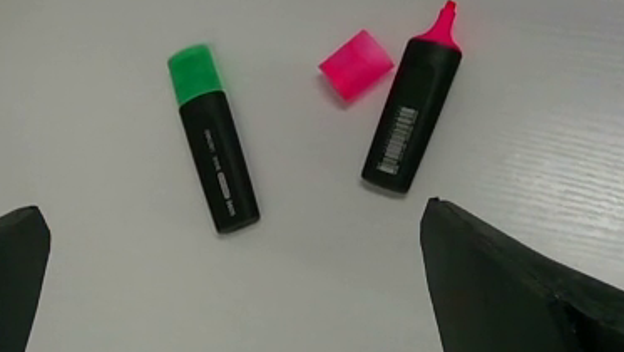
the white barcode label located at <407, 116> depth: 31.2 cm.
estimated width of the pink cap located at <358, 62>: 3.0 cm.
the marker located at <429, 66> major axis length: 9.9 cm.
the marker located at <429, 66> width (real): 2.4 cm.
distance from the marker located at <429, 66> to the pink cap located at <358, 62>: 3.6 cm.
